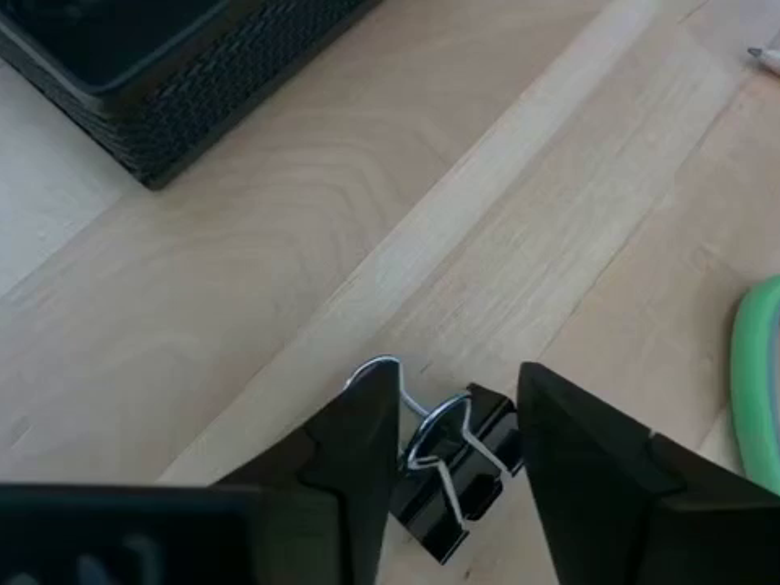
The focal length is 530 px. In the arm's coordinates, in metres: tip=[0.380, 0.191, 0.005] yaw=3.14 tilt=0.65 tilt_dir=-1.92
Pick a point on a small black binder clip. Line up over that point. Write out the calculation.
Small black binder clip: at (454, 486)
Going straight down, the gripper lands at: (437, 394)
Offset right in the picture ≈ 0.004 m
Offset up in the picture ≈ -0.020 m
Picture right, in the arm's axes = (cos(yaw), sin(yaw)) = (cos(3.14), sin(3.14)) = (-1.000, 0.002)
Picture up, in the arm's axes = (-sin(yaw), cos(yaw)) = (-0.002, -1.000)
Move = offset right * picture right + offset up * picture up = 0.004 * (-1.000, 0.002) + (-0.020) * (-0.002, -1.000) = (-0.004, 0.020) m
Target = tip + move = (0.380, 0.191) + (-0.004, 0.020) = (0.376, 0.211) m
Distance to move = sqrt((-0.004)^2 + 0.020^2) = 0.02040 m
Lined up before moving (within 0.02 m)? 0.02040 >= 0.02, so no
